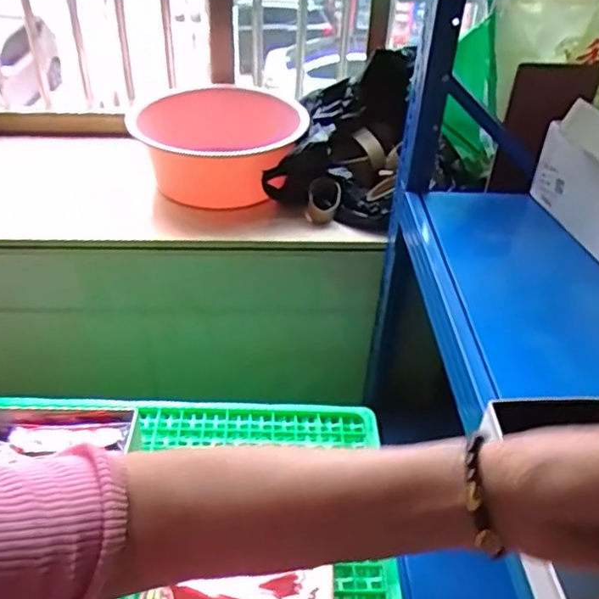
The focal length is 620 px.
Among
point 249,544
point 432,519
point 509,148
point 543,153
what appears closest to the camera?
point 432,519

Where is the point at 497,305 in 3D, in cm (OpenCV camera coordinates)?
(33.5, 1.1, 106.6)

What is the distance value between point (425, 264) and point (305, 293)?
11.32 inches

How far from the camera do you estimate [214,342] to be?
4.681 feet

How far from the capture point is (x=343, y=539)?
0.981 ft

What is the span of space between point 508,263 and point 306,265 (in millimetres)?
384

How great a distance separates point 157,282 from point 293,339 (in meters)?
0.35

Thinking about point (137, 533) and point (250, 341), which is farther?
point (250, 341)

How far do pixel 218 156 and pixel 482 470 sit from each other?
1.01m

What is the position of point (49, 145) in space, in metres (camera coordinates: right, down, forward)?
(-0.641, -0.394, 1.592)

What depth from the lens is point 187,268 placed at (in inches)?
48.21

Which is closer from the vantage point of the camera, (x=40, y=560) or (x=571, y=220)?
(x=40, y=560)

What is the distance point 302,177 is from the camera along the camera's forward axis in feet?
3.97

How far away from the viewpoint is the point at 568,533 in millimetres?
261

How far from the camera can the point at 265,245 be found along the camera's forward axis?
1.19 m

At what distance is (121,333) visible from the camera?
138.5 centimetres

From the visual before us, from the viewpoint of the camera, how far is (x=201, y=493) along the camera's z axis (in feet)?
1.01

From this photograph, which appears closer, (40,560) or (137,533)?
(40,560)

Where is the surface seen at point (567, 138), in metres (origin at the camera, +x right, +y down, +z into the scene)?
(0.359, -0.215, 0.857)

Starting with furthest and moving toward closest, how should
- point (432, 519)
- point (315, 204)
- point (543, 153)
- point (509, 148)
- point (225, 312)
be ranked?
point (225, 312), point (315, 204), point (509, 148), point (543, 153), point (432, 519)

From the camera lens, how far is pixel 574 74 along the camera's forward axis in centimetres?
96.6

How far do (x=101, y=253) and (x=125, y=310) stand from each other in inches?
7.45

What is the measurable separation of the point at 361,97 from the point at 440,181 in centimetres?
24.4
